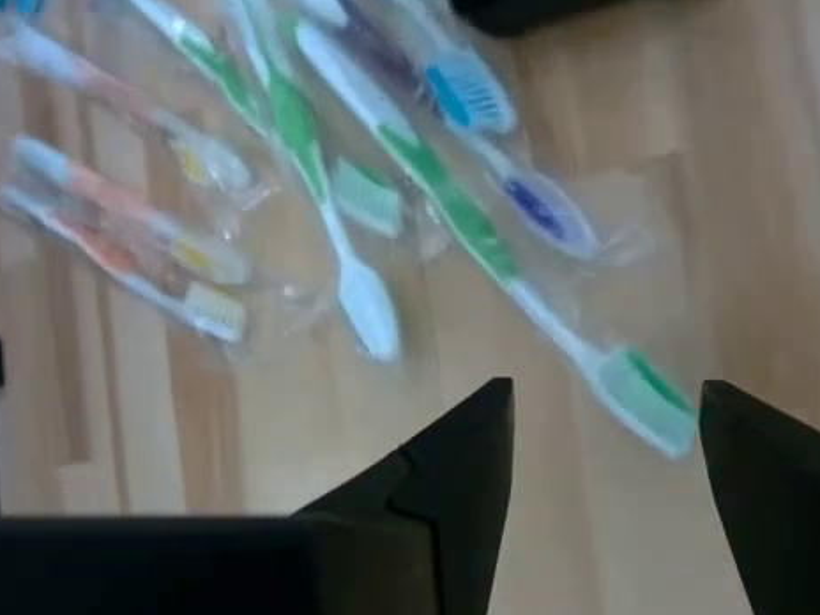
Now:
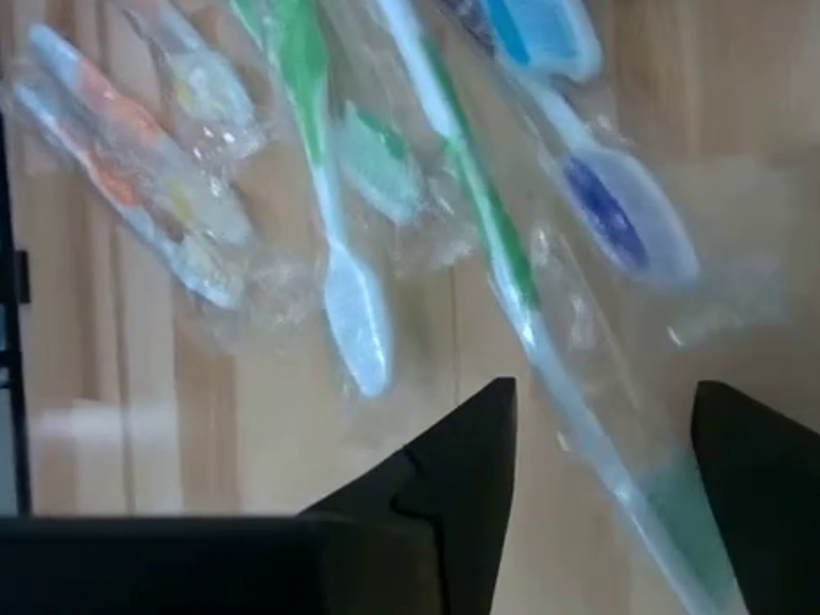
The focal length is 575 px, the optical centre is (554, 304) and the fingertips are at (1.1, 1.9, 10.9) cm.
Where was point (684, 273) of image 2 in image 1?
[589, 239]
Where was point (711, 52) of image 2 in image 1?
[585, 110]
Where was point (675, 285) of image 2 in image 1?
[584, 253]
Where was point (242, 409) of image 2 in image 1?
[246, 418]
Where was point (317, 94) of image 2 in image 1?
[314, 152]
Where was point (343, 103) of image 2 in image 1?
[335, 158]
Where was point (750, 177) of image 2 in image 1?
[619, 181]
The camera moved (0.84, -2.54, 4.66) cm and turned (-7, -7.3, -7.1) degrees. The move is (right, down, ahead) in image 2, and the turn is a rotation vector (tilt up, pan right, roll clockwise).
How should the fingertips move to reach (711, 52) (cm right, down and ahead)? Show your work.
Match in image 1: (585, 110)
Lens distortion: small
With the camera's turn undone = (585, 110) rotated by (7, 7.3, 7.1) degrees = (693, 34)
Disparity in x = 693 - 711 = -18 px
Pixels from centre = 693 - 554 = 139 px
Depth = (focal length · move right - pixels from centre · move ahead) / disparity = (575 · 0.84 - 139 · 4.66) / (-18) = (483 - 647.74) / (-18) = -164.74 / (-18) = 9.2 cm
Right of the camera = (x - centre x) · depth / focal length = (711 - 554) · 9.2 / 575 = 2.5 cm
Down from the camera = (y - centre y) · depth / focal length = (52 - 304) · 9.2 / 575 = -4.0 cm
From the fingertips = (right, down, depth) - fingertips = (2.5, -4.0, 9.2) - (1.1, 1.9, 10.9) = (1.4, -5.9, -1.7) cm
Would closing now pinch that exact spot? no
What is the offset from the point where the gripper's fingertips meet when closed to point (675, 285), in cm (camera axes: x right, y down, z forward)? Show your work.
Match in image 1: (584, 253)
Lens distortion: small
With the camera's turn undone = (584, 253) rotated by (7, 7.3, 7.1) degrees = (670, 189)
Disparity in y = 189 - 285 = -96 px
Pixels from centre = 189 - 304 = -115 px
Depth = (focal length · move down - pixels from centre · move ahead) / disparity = (575 · (-2.54) - (-115) · 4.66) / (-96) = (-1460.5 - (-535.9)) / (-96) = -924.6 / (-96) = 9.6 cm
Right of the camera = (x - centre x) · depth / focal length = (675 - 554) · 9.6 / 575 = 2.0 cm
Down from the camera = (y - centre y) · depth / focal length = (285 - 304) · 9.6 / 575 = -0.3 cm
From the fingertips = (right, down, depth) - fingertips = (2.0, -0.3, 9.6) - (1.1, 1.9, 10.9) = (0.9, -2.2, -1.3) cm
Would closing now pinch that exact spot? no
